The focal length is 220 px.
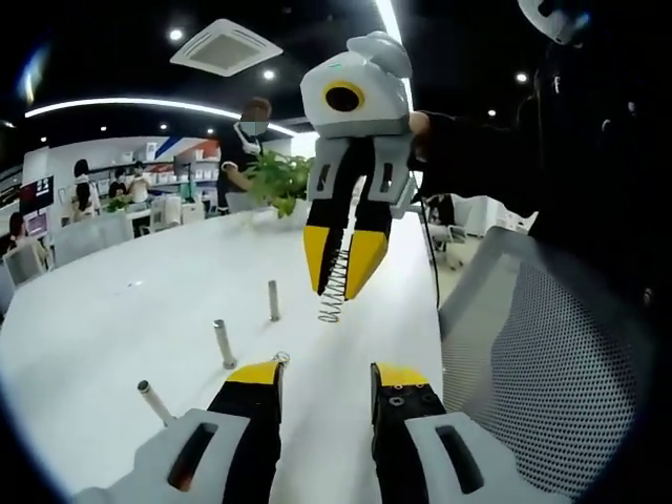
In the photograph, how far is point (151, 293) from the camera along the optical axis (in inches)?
12.91

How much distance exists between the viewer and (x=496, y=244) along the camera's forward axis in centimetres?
25.9

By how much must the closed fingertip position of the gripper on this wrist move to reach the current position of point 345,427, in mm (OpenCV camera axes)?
(8, 82, 34)

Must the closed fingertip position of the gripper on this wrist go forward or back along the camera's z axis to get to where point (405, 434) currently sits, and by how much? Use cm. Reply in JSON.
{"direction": "back", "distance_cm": 6.6}

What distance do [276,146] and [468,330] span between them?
545.9 cm

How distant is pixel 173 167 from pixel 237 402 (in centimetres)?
441.0

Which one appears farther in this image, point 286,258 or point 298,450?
point 286,258

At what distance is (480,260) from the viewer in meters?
0.284

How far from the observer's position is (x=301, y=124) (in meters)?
4.416

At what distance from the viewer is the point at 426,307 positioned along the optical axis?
34.9cm

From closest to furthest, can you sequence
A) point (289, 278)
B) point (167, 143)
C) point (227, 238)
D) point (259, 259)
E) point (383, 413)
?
point (383, 413) → point (289, 278) → point (259, 259) → point (227, 238) → point (167, 143)

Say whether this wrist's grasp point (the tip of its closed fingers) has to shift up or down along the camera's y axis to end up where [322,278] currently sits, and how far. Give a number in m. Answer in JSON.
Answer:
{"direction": "up", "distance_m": 0.046}

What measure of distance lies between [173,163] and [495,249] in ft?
14.542

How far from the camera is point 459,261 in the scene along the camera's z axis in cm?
289.7

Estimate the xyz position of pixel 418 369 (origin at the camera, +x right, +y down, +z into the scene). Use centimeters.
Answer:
(9.6, 12.1, 21.7)

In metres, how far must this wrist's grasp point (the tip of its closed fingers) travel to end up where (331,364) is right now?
0.123

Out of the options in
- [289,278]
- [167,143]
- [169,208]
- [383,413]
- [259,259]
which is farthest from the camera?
[167,143]

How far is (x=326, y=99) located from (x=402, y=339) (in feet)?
0.906

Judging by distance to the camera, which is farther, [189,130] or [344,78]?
[189,130]

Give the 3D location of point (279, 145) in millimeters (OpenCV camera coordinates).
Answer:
(-1255, -2751, 4686)

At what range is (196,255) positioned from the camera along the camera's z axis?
0.555 metres

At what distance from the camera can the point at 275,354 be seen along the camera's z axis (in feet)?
0.773

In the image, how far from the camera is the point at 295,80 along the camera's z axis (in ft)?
9.061

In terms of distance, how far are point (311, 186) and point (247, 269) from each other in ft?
1.194

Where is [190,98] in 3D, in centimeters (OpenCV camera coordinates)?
(-245.8, -282.3, 247.3)

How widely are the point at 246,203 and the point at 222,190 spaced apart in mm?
227

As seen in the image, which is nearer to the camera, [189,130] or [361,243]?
[361,243]
